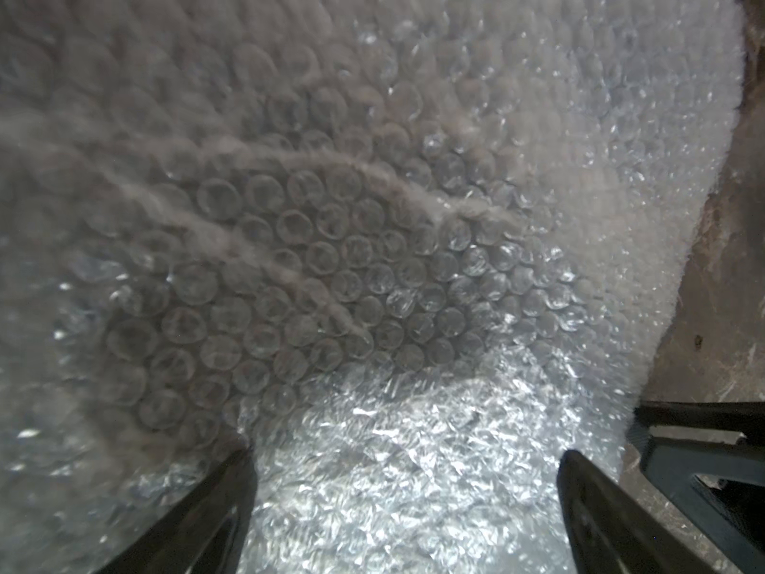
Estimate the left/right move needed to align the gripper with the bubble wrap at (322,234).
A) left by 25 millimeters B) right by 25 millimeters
A
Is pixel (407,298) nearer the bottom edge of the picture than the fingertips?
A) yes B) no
B
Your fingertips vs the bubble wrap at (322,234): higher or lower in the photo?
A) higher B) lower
B
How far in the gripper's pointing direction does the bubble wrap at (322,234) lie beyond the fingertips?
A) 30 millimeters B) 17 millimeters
A
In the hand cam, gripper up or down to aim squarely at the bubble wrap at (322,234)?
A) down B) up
B
